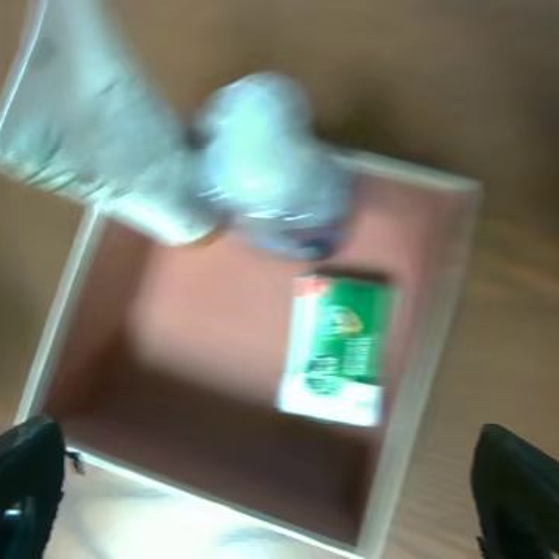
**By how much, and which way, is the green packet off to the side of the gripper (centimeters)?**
right: 4.1 centimetres

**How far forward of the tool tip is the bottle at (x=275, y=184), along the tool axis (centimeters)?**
15.6 centimetres

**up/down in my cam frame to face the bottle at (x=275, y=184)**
up

